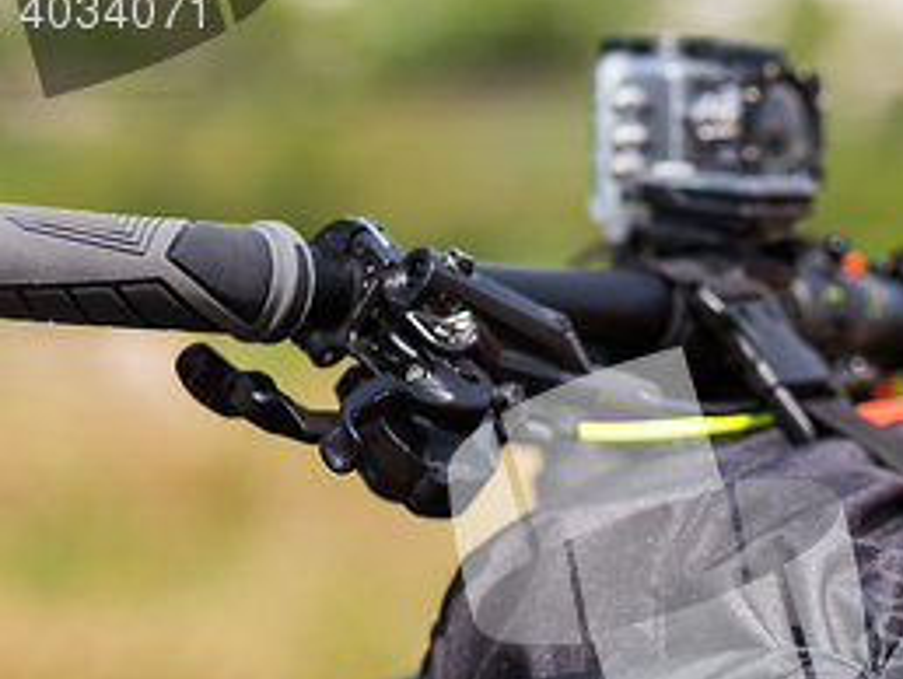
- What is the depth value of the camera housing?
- 998 millimetres.
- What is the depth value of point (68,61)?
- 911 millimetres.
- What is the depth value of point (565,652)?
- 839 millimetres.
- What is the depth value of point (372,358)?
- 844 millimetres.
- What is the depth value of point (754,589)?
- 828 millimetres.
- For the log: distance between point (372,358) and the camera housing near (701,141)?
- 190 millimetres.
